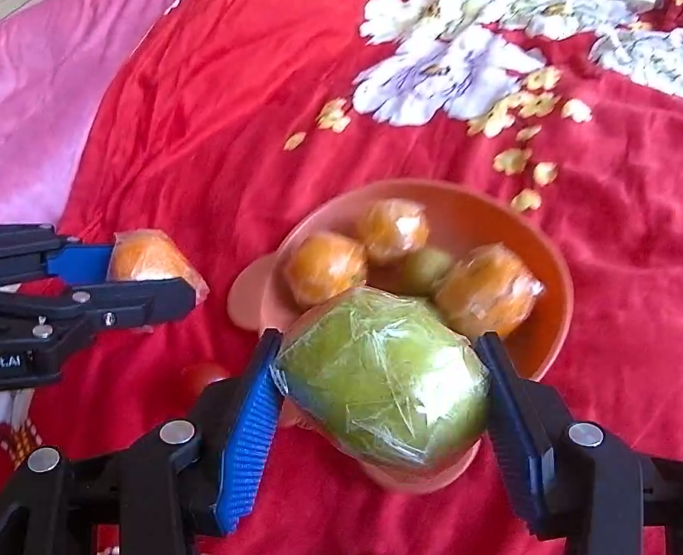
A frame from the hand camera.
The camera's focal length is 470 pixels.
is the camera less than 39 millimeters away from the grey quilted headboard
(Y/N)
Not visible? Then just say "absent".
absent
what's the real distance pixel column 309, row 254 to the wrapped green fruit located at column 381, row 388
Answer in a sentence. Not visible? Then just say "absent".
My estimate is 143 millimeters.
